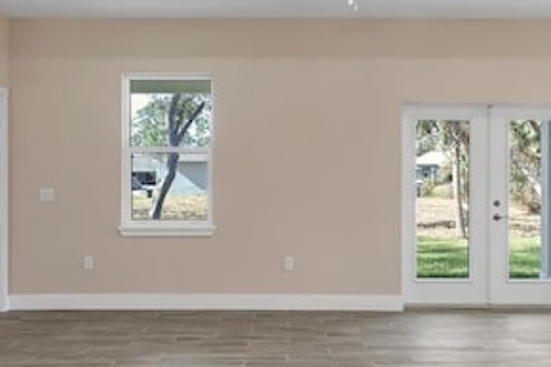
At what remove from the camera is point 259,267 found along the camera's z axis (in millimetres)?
5970

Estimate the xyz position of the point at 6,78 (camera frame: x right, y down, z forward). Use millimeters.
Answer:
(-2520, -983, 5914)

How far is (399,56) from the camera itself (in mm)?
5888

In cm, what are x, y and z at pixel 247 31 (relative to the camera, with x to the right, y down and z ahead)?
(-26, -143, 590)

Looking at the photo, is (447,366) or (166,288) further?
(166,288)

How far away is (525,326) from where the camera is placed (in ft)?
17.4

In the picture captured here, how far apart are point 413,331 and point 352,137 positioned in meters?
1.86

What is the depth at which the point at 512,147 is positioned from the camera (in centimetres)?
605

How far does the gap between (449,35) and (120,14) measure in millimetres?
3067

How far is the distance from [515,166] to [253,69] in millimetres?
2692

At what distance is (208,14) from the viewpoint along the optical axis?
18.9 feet

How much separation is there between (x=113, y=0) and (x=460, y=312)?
4.15m

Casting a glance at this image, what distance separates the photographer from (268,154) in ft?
19.5

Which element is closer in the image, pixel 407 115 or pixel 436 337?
pixel 436 337

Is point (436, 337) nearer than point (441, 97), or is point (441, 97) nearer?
point (436, 337)

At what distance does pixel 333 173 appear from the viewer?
592 cm

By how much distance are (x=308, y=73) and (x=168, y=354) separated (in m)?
2.87

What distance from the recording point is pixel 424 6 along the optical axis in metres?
5.43

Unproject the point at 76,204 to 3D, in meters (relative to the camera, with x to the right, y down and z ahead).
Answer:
(-1.88, 0.19, 5.99)

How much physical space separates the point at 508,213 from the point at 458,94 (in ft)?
4.14

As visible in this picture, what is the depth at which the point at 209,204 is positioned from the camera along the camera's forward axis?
6.02 metres
